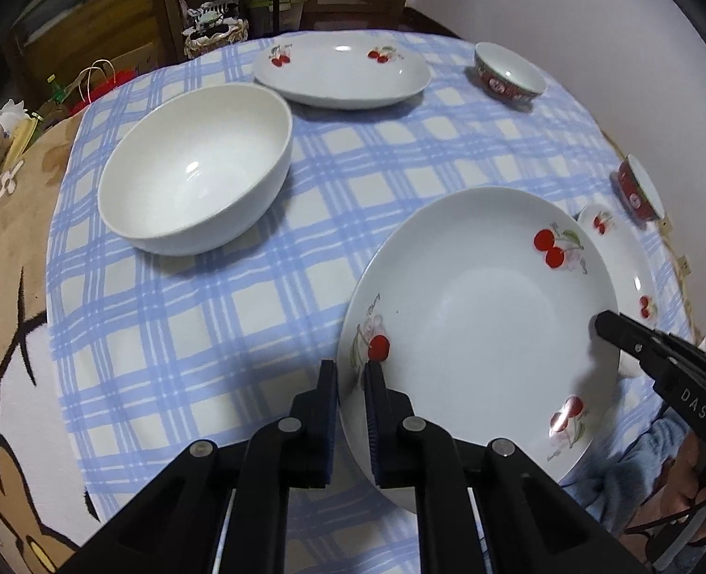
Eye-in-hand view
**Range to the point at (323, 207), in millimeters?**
197

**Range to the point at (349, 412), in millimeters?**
118

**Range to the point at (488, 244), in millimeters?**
155

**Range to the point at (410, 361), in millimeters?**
146

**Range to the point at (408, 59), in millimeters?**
261

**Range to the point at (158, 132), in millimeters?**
158

